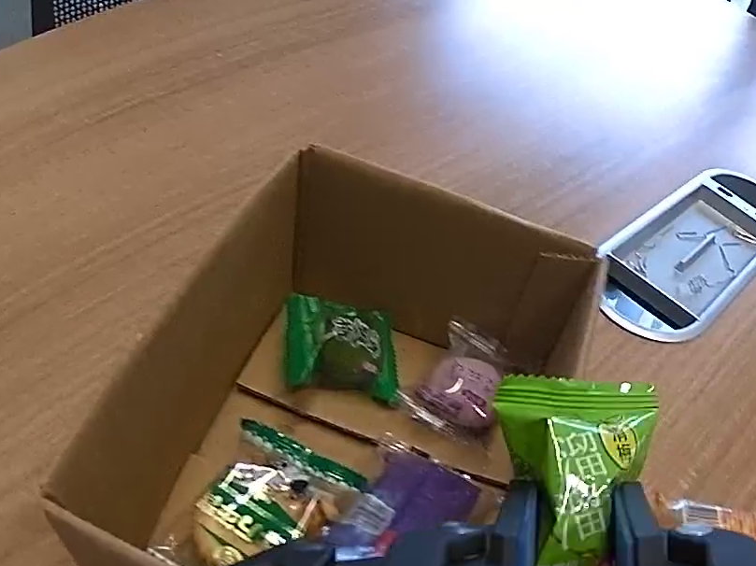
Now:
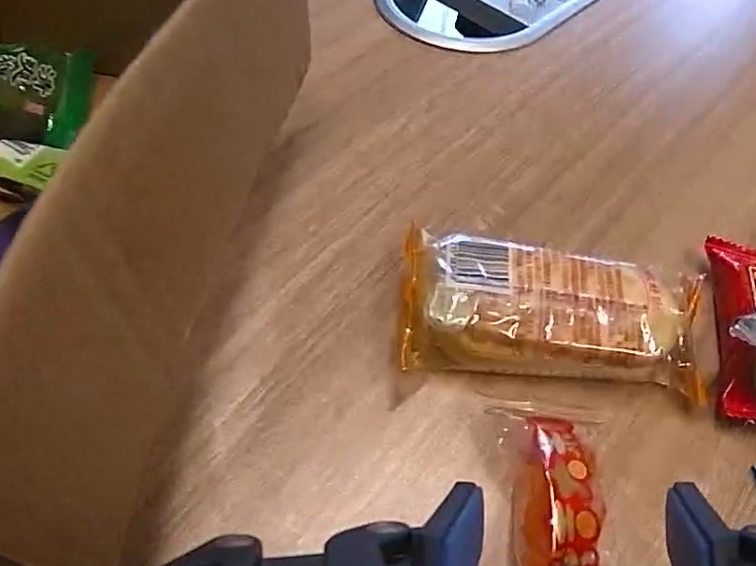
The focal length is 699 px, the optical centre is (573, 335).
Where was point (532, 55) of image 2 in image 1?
[702, 346]
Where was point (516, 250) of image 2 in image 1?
[721, 513]
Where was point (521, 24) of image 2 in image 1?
[691, 316]
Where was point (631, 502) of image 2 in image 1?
out of view
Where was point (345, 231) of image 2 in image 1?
hidden
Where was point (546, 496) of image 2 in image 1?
out of view
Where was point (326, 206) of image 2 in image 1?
hidden
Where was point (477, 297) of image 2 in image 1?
hidden
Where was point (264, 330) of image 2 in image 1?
hidden
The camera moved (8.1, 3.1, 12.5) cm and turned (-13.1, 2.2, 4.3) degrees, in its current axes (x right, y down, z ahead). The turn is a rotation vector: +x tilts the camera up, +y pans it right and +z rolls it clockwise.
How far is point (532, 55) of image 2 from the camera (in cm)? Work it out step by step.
Match in image 1: (702, 346)
Lens distortion: too large to triangulate
Depth ≈ 30.9 cm
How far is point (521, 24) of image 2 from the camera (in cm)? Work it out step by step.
Match in image 1: (691, 316)
Lens distortion: too large to triangulate
Depth ≈ 31.9 cm
